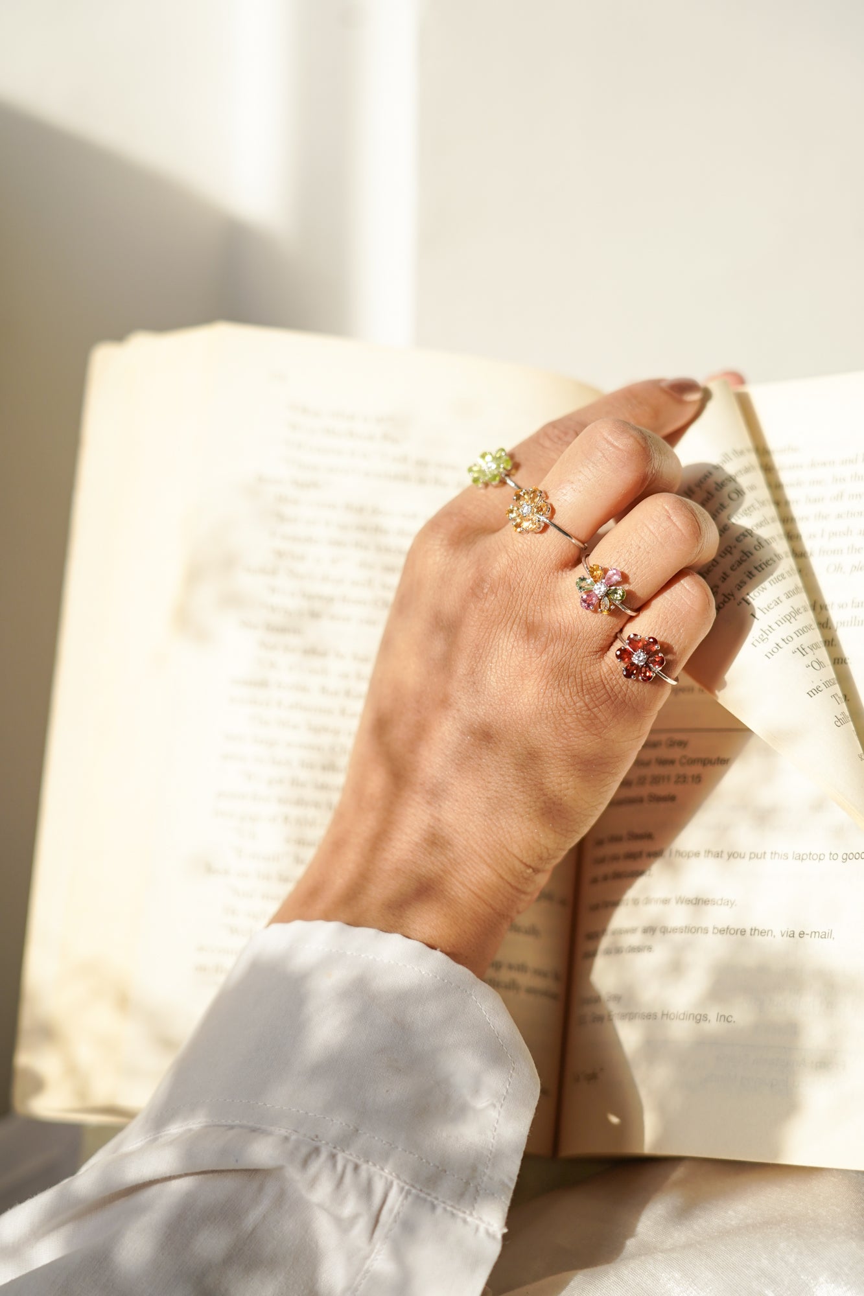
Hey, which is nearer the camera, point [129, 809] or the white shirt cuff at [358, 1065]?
The white shirt cuff at [358, 1065] is closer to the camera.
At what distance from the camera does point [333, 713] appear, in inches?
About 15.8 in.
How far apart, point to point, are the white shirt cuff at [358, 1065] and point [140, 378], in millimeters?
It comes to 259 mm.
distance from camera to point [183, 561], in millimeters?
Somewhere near 419 mm.
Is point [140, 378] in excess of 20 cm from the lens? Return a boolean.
True
